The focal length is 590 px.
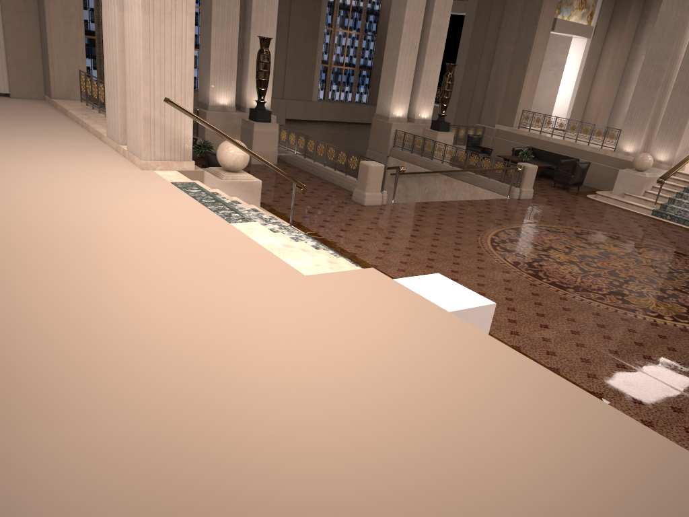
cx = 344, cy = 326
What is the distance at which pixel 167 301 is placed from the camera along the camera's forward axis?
4.40m

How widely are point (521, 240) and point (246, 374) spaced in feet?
28.6

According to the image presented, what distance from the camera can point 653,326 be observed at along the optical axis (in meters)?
7.96

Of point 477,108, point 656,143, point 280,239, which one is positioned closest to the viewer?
point 280,239

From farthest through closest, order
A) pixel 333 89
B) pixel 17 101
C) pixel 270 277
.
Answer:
pixel 333 89
pixel 17 101
pixel 270 277

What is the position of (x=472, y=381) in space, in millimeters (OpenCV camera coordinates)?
(844, 361, 3906)

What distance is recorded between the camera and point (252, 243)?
19.3 ft

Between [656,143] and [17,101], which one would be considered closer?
[17,101]

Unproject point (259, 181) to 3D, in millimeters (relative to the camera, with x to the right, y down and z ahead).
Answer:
(-1309, -2231, 9117)

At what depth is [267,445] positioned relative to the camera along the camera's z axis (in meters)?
3.01

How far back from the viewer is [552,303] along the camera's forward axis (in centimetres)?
825

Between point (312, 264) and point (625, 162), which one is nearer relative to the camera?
point (312, 264)

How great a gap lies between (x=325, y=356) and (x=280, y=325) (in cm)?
52

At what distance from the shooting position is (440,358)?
414 centimetres

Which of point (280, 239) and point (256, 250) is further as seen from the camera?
point (280, 239)

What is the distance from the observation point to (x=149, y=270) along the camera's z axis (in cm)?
490

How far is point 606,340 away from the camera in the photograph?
24.0 ft

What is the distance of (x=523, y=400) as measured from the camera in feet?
12.3

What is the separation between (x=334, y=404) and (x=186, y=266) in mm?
2309

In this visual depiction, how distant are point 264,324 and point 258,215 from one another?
383cm

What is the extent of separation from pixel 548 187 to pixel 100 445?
16.2 meters

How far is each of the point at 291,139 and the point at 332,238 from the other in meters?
6.22

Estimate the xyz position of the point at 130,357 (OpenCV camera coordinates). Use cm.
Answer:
(-131, 19, 361)
